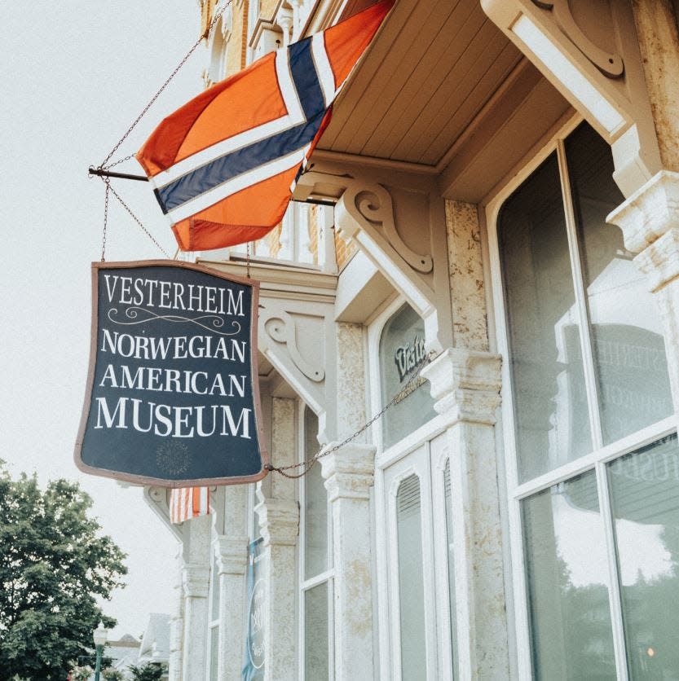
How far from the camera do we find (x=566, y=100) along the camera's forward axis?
4371 millimetres

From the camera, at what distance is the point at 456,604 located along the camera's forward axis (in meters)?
4.90

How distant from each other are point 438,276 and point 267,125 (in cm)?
123

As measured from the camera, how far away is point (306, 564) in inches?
307

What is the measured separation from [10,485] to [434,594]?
79.1 ft

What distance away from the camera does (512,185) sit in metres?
4.94

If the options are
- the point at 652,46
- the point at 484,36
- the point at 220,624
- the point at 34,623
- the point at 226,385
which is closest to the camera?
the point at 652,46

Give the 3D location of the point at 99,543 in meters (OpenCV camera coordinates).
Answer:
(-7.34, 6.23, 27.48)

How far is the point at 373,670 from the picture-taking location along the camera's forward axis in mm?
5871

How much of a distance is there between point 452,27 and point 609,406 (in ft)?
6.09

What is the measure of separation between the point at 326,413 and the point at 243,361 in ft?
4.84

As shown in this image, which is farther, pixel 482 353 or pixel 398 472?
pixel 398 472

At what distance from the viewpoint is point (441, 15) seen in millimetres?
4043

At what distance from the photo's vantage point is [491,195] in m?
5.11

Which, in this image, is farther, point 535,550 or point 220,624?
point 220,624

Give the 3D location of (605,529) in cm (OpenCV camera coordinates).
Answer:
(112, 80, 379)

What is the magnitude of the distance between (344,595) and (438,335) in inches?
84.2

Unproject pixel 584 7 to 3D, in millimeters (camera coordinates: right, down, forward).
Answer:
(909, -1233, 3322)

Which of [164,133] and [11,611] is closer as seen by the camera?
[164,133]

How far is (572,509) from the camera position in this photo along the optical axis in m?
4.09

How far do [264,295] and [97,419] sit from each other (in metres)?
2.35

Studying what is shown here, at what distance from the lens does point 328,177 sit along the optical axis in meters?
5.00

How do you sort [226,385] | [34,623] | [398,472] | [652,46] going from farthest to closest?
[34,623], [398,472], [226,385], [652,46]
